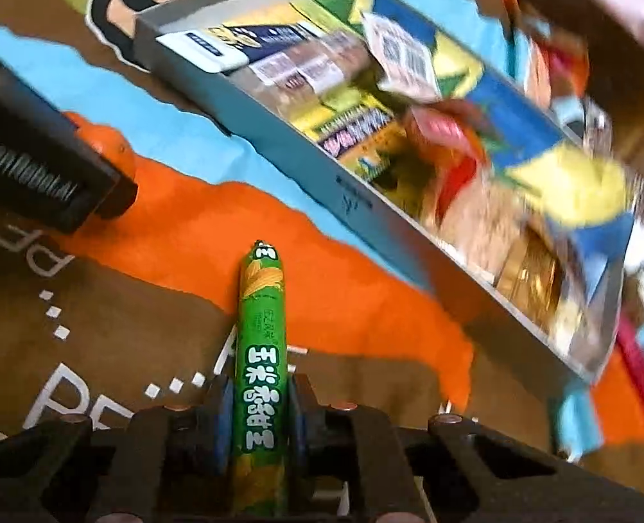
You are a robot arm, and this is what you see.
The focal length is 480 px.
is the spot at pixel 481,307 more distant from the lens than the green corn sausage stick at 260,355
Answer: yes
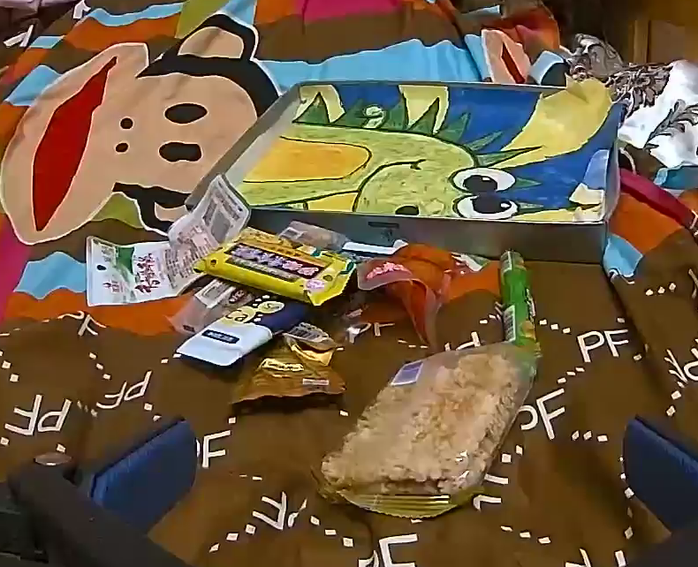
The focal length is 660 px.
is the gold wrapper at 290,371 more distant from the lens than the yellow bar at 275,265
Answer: no
